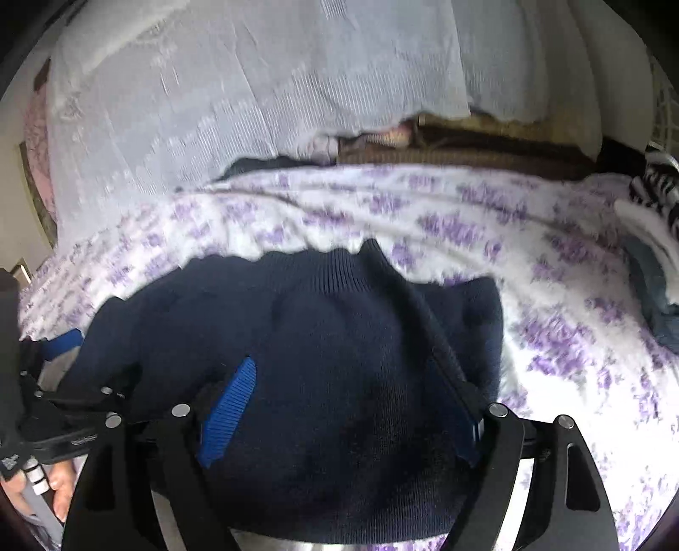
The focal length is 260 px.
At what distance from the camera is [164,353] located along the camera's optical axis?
6.09 inches

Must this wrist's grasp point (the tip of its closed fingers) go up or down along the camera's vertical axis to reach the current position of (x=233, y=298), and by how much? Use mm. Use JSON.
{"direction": "up", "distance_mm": 30}

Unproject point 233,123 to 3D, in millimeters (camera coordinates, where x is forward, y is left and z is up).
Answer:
(507, 260, 406)

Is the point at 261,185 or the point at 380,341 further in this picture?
the point at 261,185

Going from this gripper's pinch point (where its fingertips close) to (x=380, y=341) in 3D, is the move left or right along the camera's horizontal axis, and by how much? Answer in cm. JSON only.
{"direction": "right", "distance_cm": 2.4}

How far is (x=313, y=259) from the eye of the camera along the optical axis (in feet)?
0.739

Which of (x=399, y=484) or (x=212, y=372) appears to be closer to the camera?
(x=399, y=484)

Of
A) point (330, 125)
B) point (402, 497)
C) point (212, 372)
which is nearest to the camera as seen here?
point (402, 497)

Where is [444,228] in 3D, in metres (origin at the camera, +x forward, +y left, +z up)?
(0.263, -0.114, 0.067)

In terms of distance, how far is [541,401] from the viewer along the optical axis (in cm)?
11.0

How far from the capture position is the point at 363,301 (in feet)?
0.598

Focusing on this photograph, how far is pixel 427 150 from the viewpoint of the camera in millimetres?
492

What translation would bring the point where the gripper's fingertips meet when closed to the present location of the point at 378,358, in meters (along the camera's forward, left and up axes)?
(0.018, -0.021, -0.004)

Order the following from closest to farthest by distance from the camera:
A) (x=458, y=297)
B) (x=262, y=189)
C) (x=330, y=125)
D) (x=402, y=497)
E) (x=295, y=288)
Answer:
(x=402, y=497) < (x=458, y=297) < (x=295, y=288) < (x=262, y=189) < (x=330, y=125)

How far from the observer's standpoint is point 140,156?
0.527 m

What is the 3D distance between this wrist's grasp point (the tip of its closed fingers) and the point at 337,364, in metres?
0.019

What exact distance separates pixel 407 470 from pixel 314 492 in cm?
4.5

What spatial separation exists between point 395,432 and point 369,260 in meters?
0.138

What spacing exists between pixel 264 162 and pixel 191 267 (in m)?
0.442

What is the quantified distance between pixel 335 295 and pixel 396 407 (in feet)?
0.305

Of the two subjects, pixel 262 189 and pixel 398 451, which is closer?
pixel 398 451

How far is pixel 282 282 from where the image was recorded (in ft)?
0.671

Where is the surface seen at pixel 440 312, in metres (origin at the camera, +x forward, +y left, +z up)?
(0.163, -0.067, -0.015)

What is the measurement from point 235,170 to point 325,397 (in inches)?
25.08

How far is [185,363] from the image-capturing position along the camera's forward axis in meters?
0.148

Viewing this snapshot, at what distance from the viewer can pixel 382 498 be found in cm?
8.9

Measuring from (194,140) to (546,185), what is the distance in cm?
77.9
